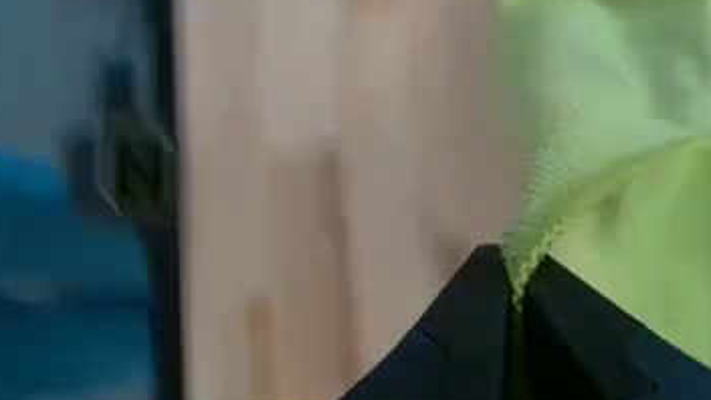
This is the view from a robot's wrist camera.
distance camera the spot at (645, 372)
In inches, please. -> About 2.4 in.
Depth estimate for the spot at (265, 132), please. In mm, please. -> About 352 mm.
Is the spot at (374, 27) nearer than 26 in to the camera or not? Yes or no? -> Yes.
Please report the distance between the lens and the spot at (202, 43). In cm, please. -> About 37.8 cm.
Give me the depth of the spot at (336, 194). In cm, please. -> About 33.0 cm.
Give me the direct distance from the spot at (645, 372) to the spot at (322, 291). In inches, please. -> About 10.5 in.
